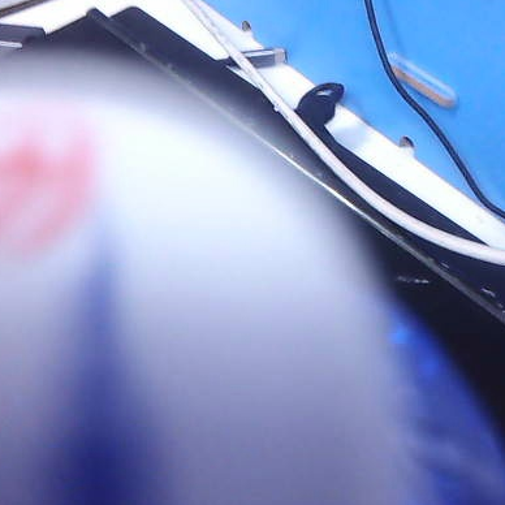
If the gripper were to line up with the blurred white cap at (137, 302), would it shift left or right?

The blurred white cap at (137, 302)? left.

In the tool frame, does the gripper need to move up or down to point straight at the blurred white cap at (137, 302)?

It's down in the gripper's frame.

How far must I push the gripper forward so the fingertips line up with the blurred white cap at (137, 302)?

That'd be 105 millimetres.

